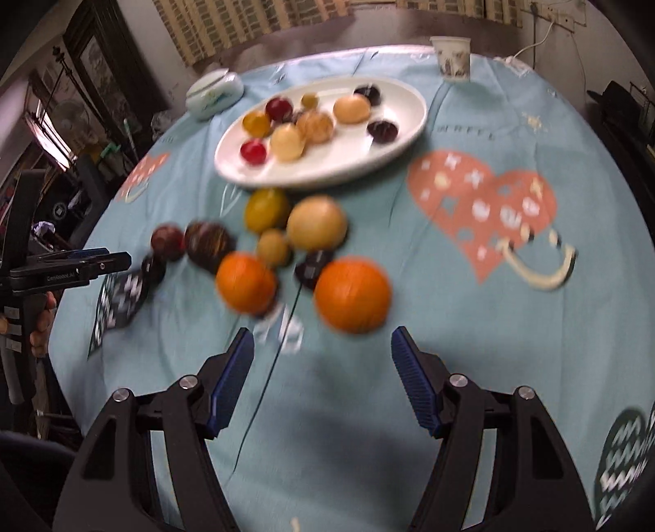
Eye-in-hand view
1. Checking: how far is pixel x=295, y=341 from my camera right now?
The depth is 0.167 m.
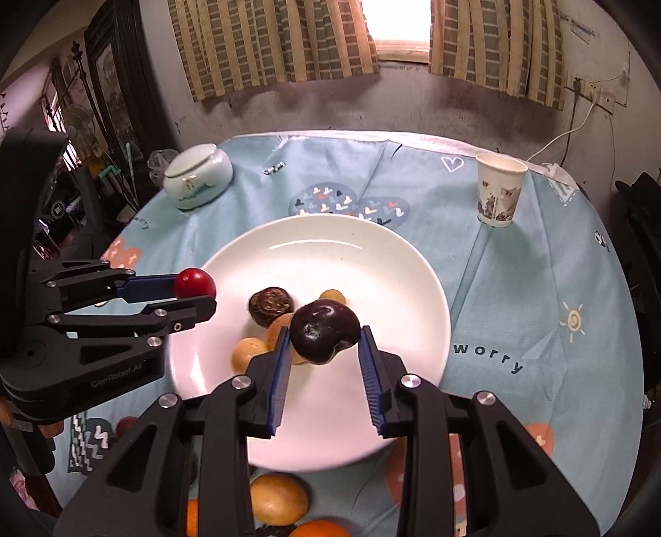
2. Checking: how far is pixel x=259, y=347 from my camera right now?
The depth is 0.187 m.
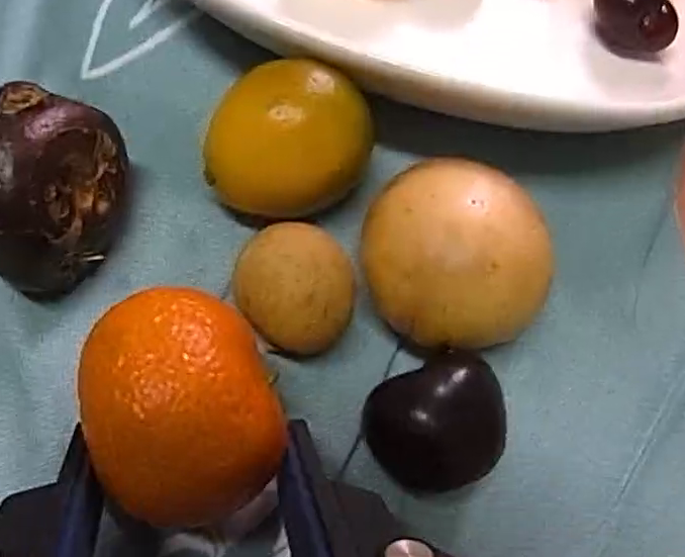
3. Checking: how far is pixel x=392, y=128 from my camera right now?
The depth is 0.173 m.
